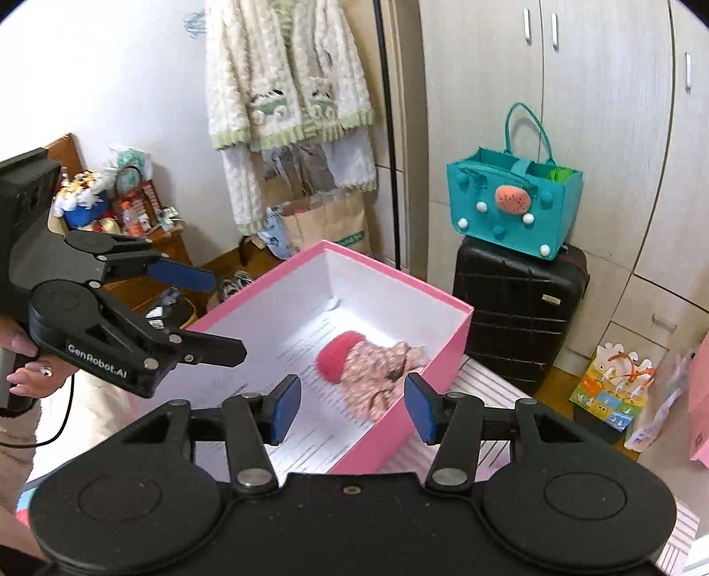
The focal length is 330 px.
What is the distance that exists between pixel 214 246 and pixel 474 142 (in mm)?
1334

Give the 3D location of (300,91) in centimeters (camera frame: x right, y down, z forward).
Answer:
(-16.2, -69.3, 88.3)

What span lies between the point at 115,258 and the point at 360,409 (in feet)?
0.835

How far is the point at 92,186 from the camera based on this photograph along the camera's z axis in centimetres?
91.5

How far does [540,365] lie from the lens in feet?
2.731

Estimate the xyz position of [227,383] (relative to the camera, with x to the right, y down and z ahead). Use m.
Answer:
(-0.150, 0.091, 0.375)

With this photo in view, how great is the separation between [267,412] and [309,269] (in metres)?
0.315

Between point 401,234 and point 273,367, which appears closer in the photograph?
point 273,367

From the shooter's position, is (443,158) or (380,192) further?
(380,192)

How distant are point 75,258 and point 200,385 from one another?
0.224 meters

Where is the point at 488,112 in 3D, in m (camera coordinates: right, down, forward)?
(0.375, -0.534, 0.728)

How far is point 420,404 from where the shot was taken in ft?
0.372

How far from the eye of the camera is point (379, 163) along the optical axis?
1.233m

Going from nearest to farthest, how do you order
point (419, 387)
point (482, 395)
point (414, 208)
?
point (419, 387) → point (482, 395) → point (414, 208)

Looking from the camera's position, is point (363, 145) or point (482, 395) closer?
point (482, 395)

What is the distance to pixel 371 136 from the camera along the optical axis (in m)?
1.173

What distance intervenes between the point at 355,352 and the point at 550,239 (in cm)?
59.2

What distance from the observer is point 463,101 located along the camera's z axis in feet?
2.478

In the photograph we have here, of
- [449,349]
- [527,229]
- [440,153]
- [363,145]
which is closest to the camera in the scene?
[449,349]

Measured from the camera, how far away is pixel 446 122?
833 millimetres

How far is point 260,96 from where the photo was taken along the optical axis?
822mm

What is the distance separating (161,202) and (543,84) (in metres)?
1.552

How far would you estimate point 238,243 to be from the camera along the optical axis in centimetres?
171.6
